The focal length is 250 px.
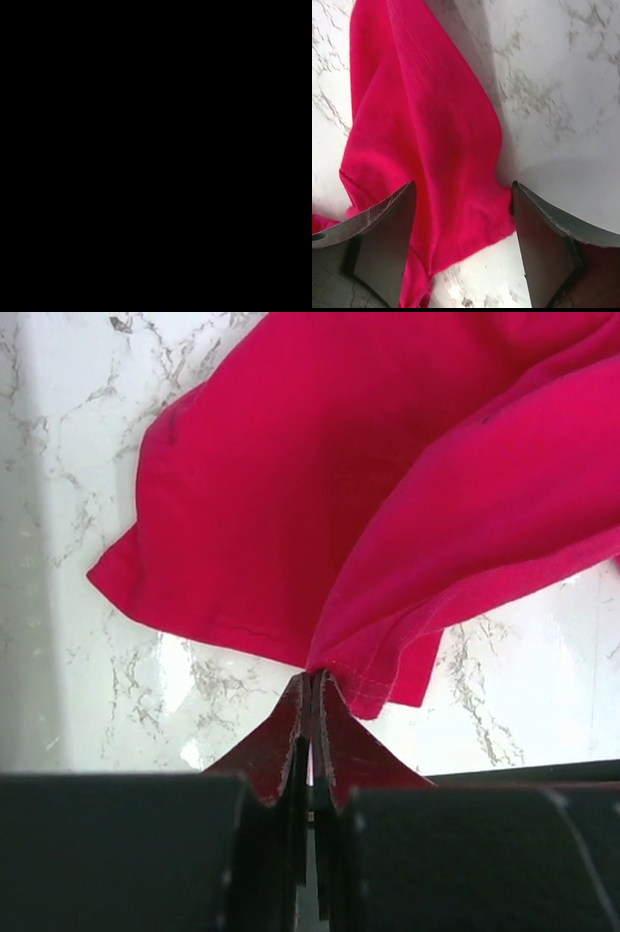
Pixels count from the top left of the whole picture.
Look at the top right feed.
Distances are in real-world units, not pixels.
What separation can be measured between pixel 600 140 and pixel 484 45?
79mm

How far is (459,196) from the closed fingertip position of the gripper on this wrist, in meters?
0.016

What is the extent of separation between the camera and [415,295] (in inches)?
8.25

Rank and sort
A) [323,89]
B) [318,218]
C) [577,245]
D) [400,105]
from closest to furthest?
[577,245] → [400,105] → [323,89] → [318,218]

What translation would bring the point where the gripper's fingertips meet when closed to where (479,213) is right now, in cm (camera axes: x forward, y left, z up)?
(1.1, -1.0, -1.7)

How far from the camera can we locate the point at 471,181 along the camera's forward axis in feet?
0.508

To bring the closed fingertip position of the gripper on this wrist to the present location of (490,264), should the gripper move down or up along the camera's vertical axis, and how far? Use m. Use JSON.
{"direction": "down", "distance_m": 0.060}

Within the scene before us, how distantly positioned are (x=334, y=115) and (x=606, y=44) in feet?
0.755

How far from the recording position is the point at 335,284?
60mm

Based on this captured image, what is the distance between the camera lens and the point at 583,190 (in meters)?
0.131

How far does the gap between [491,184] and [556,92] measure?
6.3 centimetres

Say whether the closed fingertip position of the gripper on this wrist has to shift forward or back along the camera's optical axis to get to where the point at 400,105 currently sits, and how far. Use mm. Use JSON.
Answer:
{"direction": "forward", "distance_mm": 25}

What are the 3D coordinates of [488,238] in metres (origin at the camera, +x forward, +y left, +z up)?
(0.165, -0.015, -0.056)

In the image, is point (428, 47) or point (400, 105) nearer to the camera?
point (428, 47)

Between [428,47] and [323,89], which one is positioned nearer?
[428,47]

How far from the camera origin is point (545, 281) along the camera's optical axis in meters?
0.089

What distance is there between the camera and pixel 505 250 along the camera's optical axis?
0.171 metres

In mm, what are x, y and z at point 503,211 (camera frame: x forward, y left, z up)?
(153, -23, -35)

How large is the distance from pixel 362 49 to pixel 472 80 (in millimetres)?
87

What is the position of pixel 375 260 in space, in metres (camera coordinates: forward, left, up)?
(0.083, 0.030, -0.036)

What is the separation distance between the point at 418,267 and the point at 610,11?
0.671 feet

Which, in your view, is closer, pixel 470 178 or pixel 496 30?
pixel 496 30

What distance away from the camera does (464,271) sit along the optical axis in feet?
0.655

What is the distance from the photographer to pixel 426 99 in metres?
0.148

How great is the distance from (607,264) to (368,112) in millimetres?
171

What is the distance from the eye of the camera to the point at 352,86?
0.610 ft

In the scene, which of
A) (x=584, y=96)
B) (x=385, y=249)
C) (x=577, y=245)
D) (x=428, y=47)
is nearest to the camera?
(x=577, y=245)
